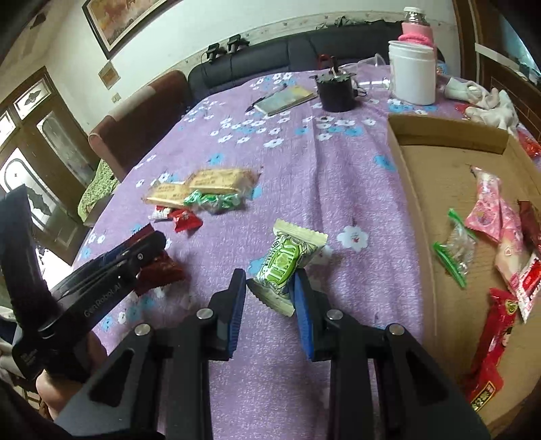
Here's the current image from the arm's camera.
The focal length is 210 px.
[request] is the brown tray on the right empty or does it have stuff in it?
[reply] it has several wrapped packets in it.
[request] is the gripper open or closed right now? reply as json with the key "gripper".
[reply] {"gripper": "closed"}
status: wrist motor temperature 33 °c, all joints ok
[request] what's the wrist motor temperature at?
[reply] the wrist motor is at 33 °c.
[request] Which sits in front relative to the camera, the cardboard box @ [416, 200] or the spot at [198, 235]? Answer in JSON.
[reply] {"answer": "cardboard box @ [416, 200]"}
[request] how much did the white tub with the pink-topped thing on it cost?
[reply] i can't tell its price from the photo.
